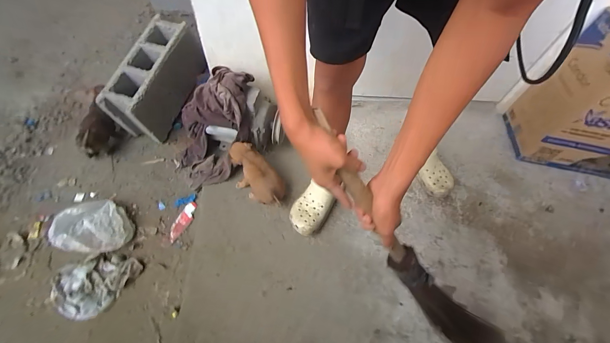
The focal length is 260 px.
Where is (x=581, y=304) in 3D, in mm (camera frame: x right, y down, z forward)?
(789, 380, 742)

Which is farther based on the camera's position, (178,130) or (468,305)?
(178,130)

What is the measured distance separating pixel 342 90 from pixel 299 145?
25.2cm

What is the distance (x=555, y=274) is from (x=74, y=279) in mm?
1364

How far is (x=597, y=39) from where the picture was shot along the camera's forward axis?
2.575 ft

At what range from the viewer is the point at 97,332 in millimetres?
656

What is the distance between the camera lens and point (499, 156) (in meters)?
1.03

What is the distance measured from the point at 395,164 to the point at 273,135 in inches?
21.59

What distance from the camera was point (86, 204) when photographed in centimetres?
76.4

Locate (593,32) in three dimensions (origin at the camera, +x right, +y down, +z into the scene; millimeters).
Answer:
(888, -427, 802)

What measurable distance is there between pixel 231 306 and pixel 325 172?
51.8cm

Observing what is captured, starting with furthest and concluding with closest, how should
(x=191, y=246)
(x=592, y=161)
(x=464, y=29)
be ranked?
(x=592, y=161), (x=191, y=246), (x=464, y=29)

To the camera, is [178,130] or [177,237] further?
[178,130]

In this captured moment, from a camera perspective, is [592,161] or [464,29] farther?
[592,161]

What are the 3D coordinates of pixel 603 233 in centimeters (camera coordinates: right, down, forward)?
(101.6, 21.2, 88.6)

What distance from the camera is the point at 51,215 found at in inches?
30.48

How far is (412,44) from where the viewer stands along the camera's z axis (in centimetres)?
91.9

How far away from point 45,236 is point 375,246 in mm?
952

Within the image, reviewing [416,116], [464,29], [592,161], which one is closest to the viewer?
[464,29]

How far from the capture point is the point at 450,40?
27.4 centimetres

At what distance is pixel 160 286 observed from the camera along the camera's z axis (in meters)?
0.71

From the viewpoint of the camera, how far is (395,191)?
1.207 ft

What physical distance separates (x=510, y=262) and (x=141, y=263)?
3.579 feet
